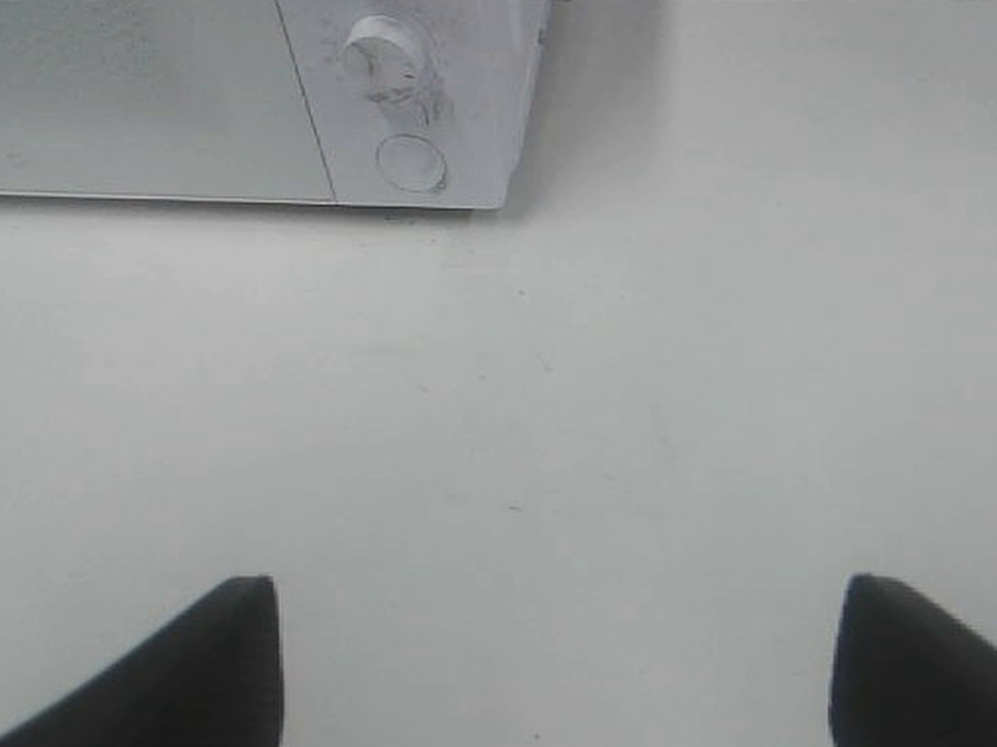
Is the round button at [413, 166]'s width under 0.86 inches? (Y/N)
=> N.
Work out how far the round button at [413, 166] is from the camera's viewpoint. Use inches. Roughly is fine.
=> ~20 inches.
